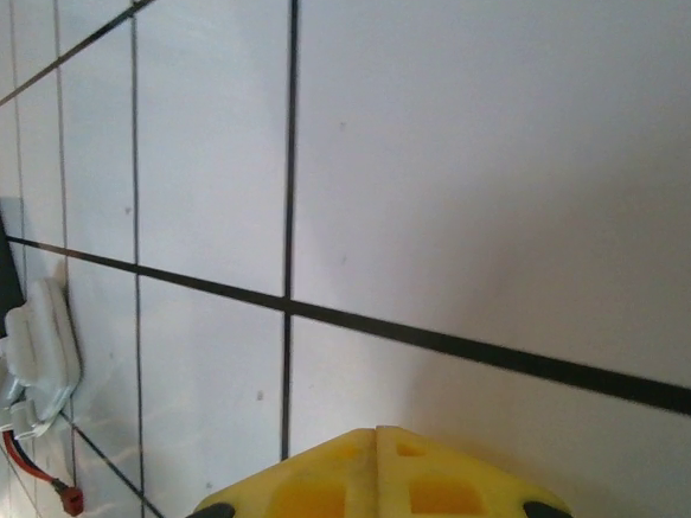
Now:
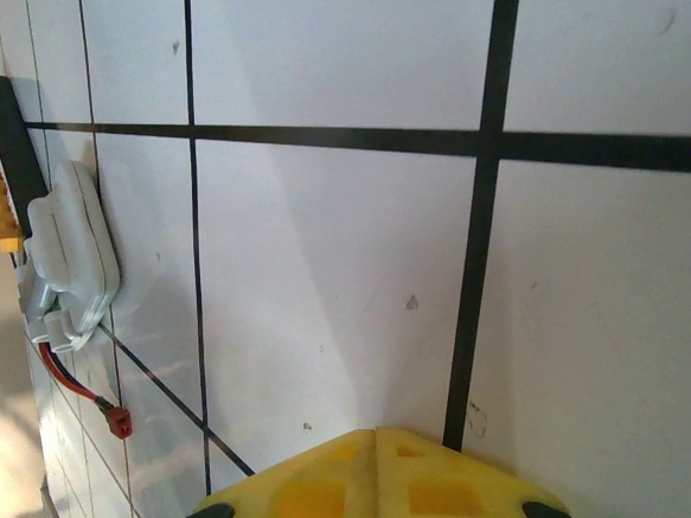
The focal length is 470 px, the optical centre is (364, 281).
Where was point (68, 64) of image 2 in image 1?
[48, 200]
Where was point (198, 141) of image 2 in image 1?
[141, 277]
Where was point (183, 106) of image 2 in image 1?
[131, 251]
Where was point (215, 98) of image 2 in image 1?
[153, 251]
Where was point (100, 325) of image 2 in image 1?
[61, 413]
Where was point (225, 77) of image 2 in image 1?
[159, 238]
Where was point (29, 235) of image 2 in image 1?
[3, 335]
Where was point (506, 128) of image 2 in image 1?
[296, 300]
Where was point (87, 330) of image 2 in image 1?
[48, 417]
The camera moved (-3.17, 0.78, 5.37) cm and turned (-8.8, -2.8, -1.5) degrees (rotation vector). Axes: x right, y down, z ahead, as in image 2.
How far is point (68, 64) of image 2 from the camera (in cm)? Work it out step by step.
Match in image 1: (48, 200)
Lens distortion: small
With the camera's turn undone = (48, 200) rotated by (8.8, 2.8, 1.5) degrees = (72, 119)
Parallax in y = 119 - 64 = 55 px
Pixels from centre = 119 - 281 = -162 px
Depth = (focal length × move down - pixels from centre × move ahead) / parallax = (470 × 0.78 - (-162) × 5.37) / 55 = (366.6 - (-869.94)) / 55 = 1236.54 / 55 = 22.5 cm
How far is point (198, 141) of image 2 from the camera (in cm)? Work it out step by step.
Match in image 1: (141, 277)
Lens distortion: small
With the camera's turn undone = (141, 277) rotated by (8.8, 2.8, 1.5) degrees = (167, 199)
Parallax in y = 199 - 141 = 58 px
Pixels from centre = 199 - 281 = -82 px
Depth = (focal length × move down - pixels from centre × move ahead) / parallax = (470 × 0.78 - (-82) × 5.37) / 58 = (366.6 - (-440.34)) / 58 = 806.94 / 58 = 13.9 cm
